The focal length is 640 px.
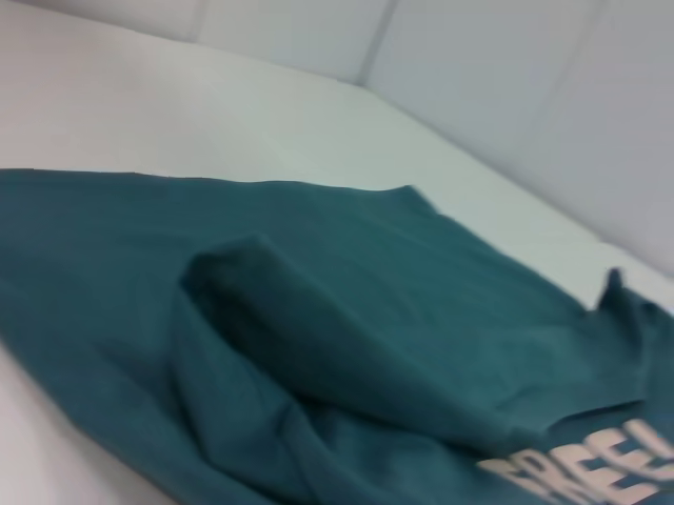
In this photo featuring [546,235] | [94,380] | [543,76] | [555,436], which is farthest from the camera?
[543,76]

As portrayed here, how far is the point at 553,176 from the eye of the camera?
1.003 metres

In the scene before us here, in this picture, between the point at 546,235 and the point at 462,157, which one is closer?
the point at 546,235

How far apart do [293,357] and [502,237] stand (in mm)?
472

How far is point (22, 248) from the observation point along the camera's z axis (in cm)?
34.9

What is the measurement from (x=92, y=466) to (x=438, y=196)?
0.607 metres

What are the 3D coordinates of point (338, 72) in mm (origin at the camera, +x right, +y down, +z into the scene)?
(16, -356, 1234)

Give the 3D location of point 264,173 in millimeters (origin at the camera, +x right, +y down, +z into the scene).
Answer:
(-63, -81, 616)

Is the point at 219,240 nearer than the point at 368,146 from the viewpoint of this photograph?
Yes

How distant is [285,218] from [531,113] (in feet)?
2.094

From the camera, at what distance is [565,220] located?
3.115ft

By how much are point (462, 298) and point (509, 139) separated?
23.78 inches

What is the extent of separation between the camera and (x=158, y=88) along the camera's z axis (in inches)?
28.72

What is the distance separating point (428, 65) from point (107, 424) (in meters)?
1.030

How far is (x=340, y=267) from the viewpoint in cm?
49.0

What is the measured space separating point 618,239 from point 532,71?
0.984 ft

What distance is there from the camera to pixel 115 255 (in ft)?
1.245

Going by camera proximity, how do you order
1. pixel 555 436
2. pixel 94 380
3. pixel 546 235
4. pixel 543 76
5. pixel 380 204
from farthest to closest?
pixel 543 76
pixel 546 235
pixel 380 204
pixel 555 436
pixel 94 380

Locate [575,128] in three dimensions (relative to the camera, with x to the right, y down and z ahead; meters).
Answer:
(0.370, -0.194, 0.976)

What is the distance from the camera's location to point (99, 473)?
0.247 meters

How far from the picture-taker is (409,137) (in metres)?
1.041

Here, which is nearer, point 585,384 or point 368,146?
point 585,384

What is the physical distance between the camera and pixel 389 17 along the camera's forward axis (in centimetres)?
122.3
